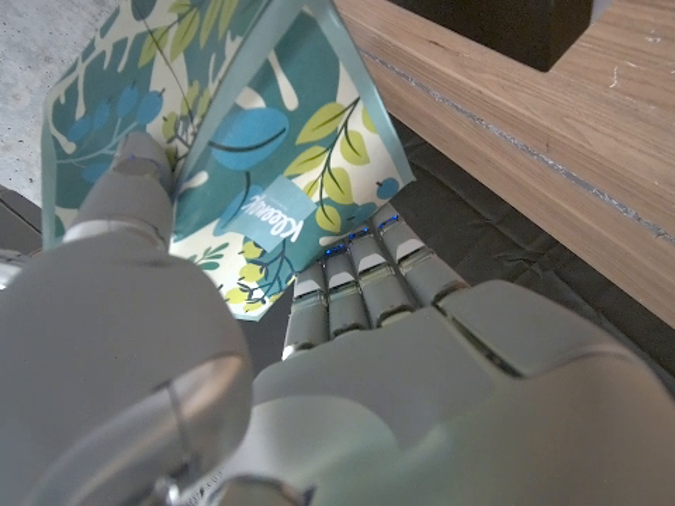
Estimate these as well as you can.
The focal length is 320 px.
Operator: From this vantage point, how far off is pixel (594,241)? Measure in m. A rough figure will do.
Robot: Roughly 0.46m from the viewpoint.
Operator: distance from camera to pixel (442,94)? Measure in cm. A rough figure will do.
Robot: 50cm, roughly.
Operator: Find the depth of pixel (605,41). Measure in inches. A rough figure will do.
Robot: I'd say 8in.
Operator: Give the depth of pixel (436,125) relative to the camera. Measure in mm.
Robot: Maybe 636mm.
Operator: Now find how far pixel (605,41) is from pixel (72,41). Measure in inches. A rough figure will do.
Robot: I get 36in.
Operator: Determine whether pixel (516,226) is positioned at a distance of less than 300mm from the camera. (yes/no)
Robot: No.
